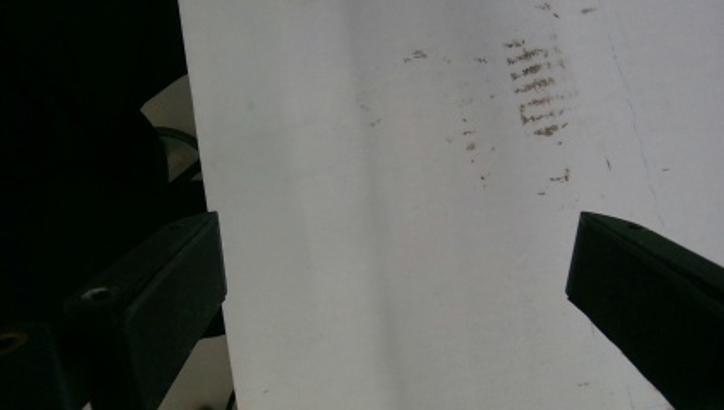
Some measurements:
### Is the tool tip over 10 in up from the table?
No.

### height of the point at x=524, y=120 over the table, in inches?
~0.0 in.

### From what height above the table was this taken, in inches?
~9.8 in.

